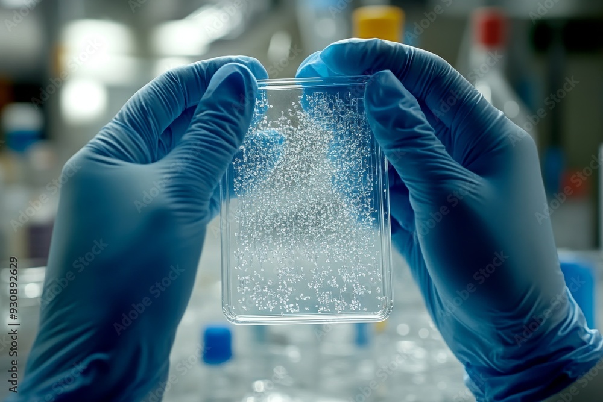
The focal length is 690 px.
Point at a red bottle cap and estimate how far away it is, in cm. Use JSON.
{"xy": [489, 26], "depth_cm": 64.3}
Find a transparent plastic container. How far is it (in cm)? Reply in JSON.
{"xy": [307, 210], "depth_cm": 36.7}
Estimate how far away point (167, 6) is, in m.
0.788
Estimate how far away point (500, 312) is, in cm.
36.8
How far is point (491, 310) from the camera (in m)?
0.369
